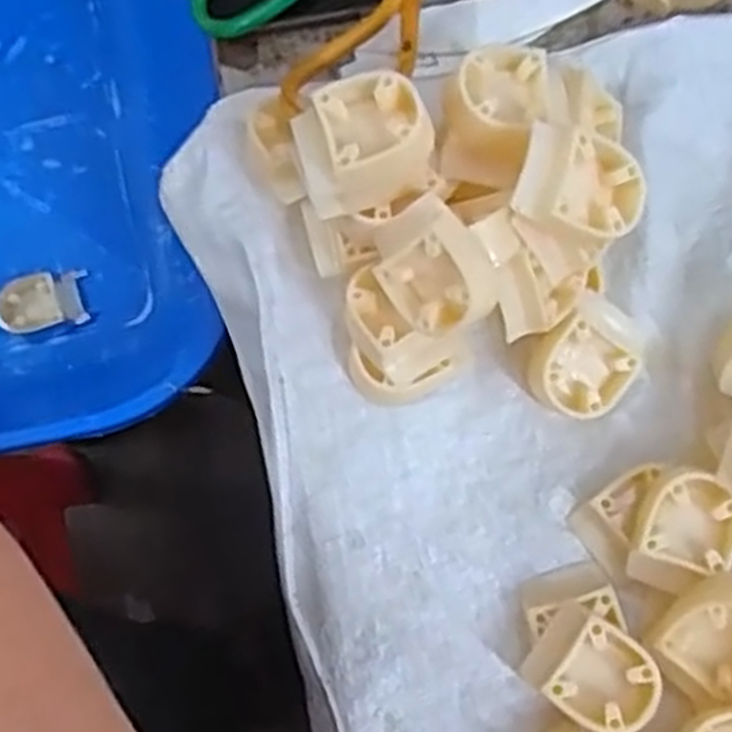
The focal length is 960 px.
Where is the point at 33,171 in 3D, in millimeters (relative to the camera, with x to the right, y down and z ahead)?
(-278, -163, 835)

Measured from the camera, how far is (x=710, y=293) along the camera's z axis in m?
0.52

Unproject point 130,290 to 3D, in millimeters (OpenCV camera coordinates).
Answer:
(-190, -61, 803)

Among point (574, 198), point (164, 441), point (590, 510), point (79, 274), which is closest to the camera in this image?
point (574, 198)

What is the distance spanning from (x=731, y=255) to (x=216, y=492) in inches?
33.16

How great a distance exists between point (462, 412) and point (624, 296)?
4.32 inches

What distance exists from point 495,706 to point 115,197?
0.54 meters

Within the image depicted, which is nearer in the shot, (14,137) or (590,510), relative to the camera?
(590,510)

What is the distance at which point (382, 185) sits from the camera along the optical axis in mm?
454

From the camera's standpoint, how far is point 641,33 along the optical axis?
53.7cm

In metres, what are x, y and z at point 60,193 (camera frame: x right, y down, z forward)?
(-0.254, -0.144, 0.830)

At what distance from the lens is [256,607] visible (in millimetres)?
1143

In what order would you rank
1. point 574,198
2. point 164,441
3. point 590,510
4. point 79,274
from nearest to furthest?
point 574,198 → point 590,510 → point 79,274 → point 164,441

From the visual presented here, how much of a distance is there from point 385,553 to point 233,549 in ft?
2.36

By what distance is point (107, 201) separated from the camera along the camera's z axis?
82.2 centimetres

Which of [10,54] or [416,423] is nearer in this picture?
[416,423]

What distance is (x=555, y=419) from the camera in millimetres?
511

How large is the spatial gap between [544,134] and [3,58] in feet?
1.94

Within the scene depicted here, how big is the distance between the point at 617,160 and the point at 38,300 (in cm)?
51.8

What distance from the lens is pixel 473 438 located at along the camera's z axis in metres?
0.51

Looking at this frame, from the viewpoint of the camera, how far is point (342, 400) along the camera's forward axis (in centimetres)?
51.6

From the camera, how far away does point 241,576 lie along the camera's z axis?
116.6 centimetres

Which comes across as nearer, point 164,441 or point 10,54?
point 10,54
